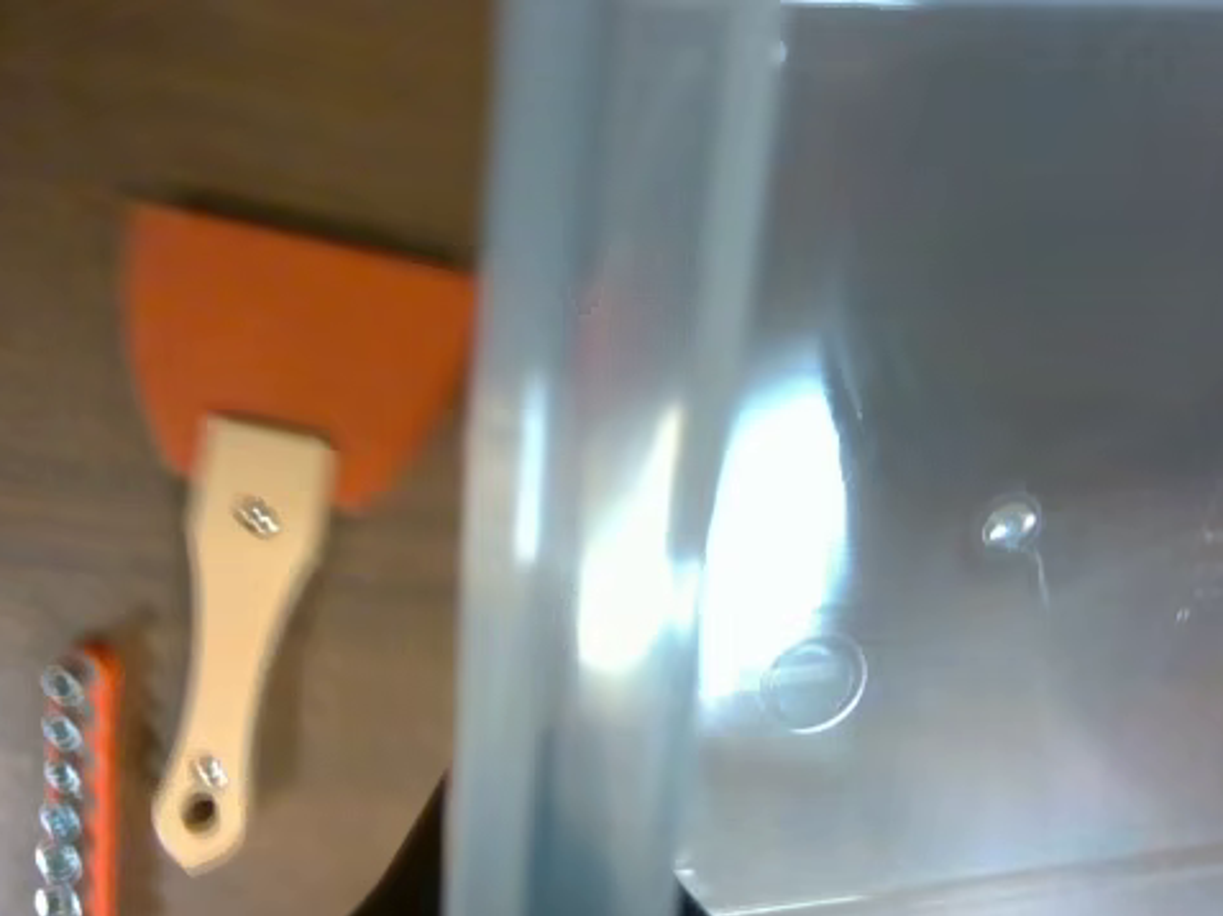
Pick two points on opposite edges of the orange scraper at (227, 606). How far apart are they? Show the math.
True span ~ 18.0 cm
Edge pixels: (173, 854), (308, 240)
Apparent span = sqrt((308 - 173)**2 + (854 - 240)**2) = 629 px
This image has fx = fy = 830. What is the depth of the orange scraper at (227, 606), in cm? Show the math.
Distance from the camera = focal length * true span / apparent span = 830 * 18.0 / 629 = 23.8 cm
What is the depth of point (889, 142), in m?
0.25
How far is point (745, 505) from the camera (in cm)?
25.9
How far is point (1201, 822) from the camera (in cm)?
28.1
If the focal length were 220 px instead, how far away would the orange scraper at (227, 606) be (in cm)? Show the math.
Distance from the camera = focal length * true span / apparent span = 220 * 18.0 / 629 = 6.3 cm
